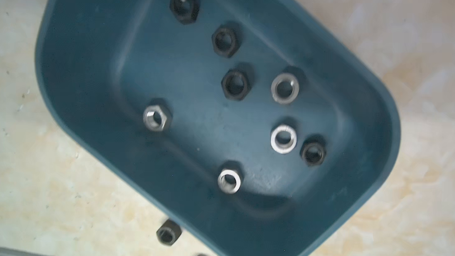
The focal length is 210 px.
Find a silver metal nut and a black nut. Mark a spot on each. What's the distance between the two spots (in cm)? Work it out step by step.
Silver metal nut: at (285, 97), depth ≈ 18.8 cm
Black nut: at (184, 5), depth ≈ 18.3 cm
Offset across the image ≈ 11.6 cm
Depth offset = 18.8 - 18.3 = 0.5 cm
Straight-line distance = √(offset across the image² + depth offset²) = √(11.6² + 0.5²) = 11.6 cm
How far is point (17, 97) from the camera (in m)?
0.23
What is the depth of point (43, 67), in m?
0.15
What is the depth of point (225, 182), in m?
0.22
